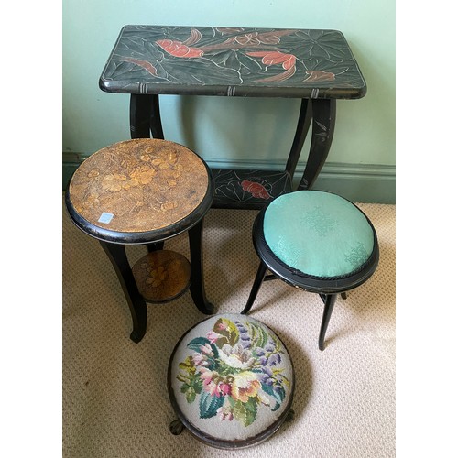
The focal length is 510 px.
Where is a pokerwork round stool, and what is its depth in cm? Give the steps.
Pixel: (146, 217)
Endpoints: (125, 142), (168, 299)
Size in pixels = sqrt((168 - 125)^2 + (299 - 142)^2) = 163 px
Physical size ≈ 35.7 cm
Depth = focal length * physical size / size in pixels = 510 * 35.7 / 163 = 111.7 cm
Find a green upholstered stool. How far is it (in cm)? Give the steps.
Pixel: (315, 245)
Endpoints: (253, 229), (377, 262)
Size in pixels = sqrt((377 - 253)^2 + (262 - 229)^2) = 128 px
Physical size ≈ 29.8 cm
Depth = focal length * physical size / size in pixels = 510 * 29.8 / 128 = 118.7 cm
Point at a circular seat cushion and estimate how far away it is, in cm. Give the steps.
Pixel: (231, 381)
Endpoints: (219, 314), (242, 446)
Size in pixels = sqrt((242 - 219)^2 + (446 - 314)^2) = 134 px
Physical size ≈ 31.9 cm
Depth = focal length * physical size / size in pixels = 510 * 31.9 / 134 = 121.4 cm
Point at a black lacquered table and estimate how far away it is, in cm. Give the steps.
Pixel: (242, 77)
Endpoints: (106, 62), (363, 95)
Size in pixels = sqrt((363 - 106)^2 + (95 - 62)^2) = 259 px
Physical size ≈ 63.2 cm
Depth = focal length * physical size / size in pixels = 510 * 63.2 / 259 = 124.4 cm
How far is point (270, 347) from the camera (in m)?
1.279
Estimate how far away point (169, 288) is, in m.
1.332
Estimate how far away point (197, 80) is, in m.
1.173
